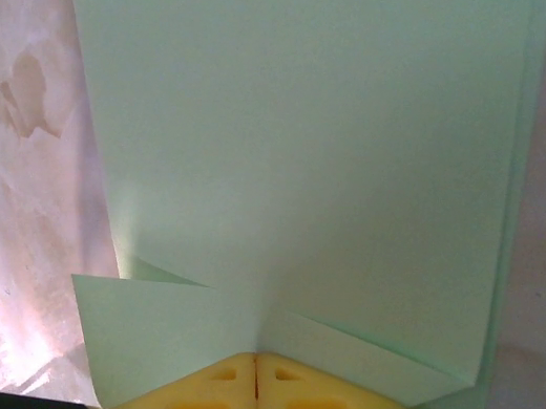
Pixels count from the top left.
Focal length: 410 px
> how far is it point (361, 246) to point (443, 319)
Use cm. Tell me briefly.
Looks like 1.6 centimeters.
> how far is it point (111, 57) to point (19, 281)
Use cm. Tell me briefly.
Looks like 15.0 centimeters.
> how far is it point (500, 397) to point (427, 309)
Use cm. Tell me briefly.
Looks like 1.5 centimeters.
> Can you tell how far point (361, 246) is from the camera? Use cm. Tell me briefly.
About 6.8 centimeters from the camera.
